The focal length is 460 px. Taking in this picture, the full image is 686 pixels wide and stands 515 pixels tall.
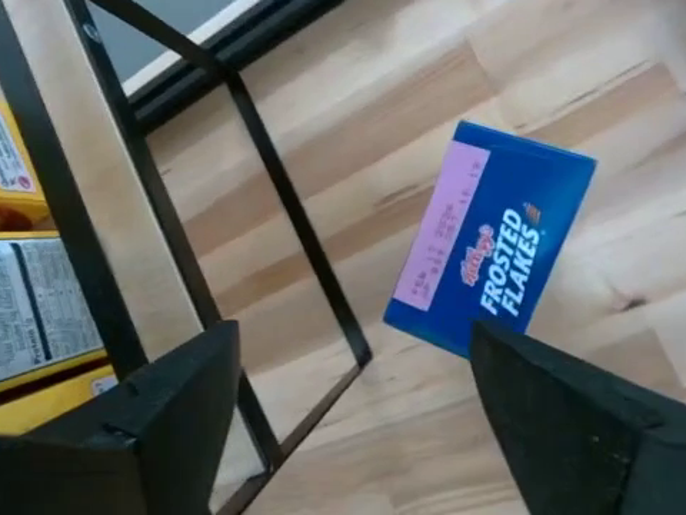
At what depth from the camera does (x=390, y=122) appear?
0.280 meters

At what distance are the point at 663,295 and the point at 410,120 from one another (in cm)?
16.3

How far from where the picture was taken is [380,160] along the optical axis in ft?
0.925

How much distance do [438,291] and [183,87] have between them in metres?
0.230

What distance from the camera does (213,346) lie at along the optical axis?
0.087m

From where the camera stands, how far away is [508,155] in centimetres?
14.7

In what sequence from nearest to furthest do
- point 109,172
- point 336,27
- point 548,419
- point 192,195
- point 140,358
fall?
1. point 548,419
2. point 140,358
3. point 109,172
4. point 336,27
5. point 192,195

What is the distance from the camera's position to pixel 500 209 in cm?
14.8

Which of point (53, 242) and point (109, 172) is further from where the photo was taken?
point (109, 172)

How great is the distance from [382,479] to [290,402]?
74 mm

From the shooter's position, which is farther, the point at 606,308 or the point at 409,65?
the point at 409,65

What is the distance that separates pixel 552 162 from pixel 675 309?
0.156 metres

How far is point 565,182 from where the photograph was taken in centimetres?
14.4

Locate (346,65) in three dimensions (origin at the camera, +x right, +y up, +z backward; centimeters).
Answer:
(0.2, 11.9, -28.6)

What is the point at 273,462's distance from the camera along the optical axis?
14.6cm

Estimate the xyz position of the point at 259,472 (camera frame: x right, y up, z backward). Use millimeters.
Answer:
(-26, -68, -144)

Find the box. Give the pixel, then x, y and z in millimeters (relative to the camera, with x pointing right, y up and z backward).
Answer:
(495,258), at (48, 0, -149)

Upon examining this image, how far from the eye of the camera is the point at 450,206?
0.152 meters
